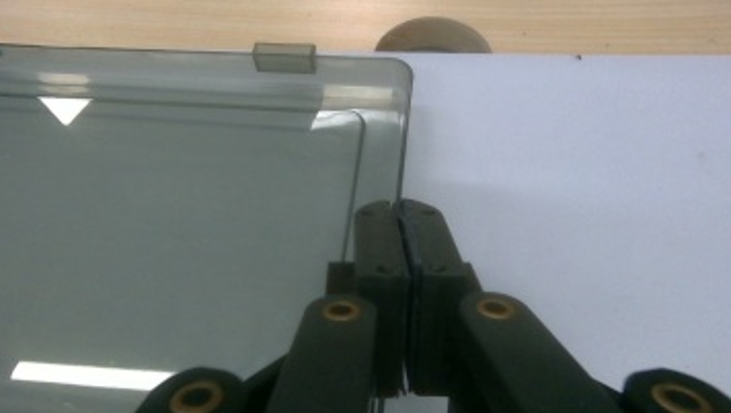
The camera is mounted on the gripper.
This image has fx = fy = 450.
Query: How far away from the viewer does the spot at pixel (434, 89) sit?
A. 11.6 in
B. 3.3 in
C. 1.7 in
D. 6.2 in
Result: D
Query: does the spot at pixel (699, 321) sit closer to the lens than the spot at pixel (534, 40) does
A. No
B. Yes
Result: B
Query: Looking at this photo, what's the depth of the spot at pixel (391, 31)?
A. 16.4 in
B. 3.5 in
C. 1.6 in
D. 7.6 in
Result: D
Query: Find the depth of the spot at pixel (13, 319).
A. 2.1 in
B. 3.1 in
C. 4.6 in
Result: C
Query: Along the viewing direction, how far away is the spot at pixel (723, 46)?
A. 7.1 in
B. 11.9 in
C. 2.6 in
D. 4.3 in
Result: A
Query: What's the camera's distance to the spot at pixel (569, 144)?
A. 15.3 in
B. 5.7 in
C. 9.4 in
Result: B
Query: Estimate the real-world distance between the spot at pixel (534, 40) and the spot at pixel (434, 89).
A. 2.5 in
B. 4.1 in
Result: A
